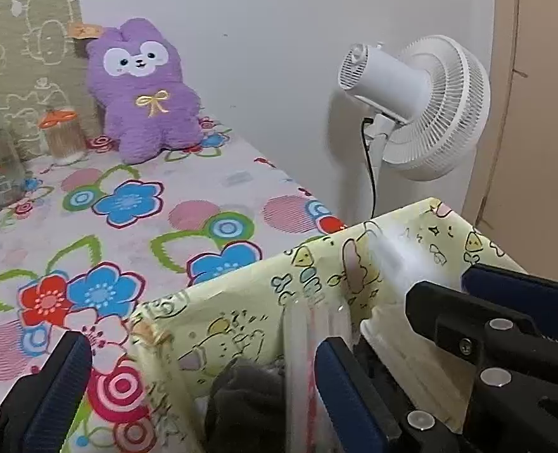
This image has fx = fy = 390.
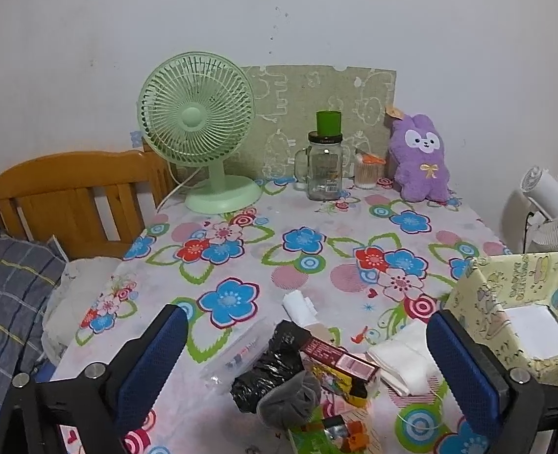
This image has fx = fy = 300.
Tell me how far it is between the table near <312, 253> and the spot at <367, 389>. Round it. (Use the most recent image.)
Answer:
28 cm
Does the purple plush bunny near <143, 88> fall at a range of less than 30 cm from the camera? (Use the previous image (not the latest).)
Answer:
no
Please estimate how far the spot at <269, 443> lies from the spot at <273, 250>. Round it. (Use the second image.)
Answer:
31 cm
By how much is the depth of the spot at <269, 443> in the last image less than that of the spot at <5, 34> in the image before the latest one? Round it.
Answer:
19 cm
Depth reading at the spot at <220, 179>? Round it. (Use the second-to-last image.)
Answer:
45 cm
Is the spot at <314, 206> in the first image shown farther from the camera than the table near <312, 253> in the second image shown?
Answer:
no
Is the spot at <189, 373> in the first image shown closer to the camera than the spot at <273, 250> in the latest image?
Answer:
yes
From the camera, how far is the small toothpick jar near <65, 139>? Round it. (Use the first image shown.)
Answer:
47 cm
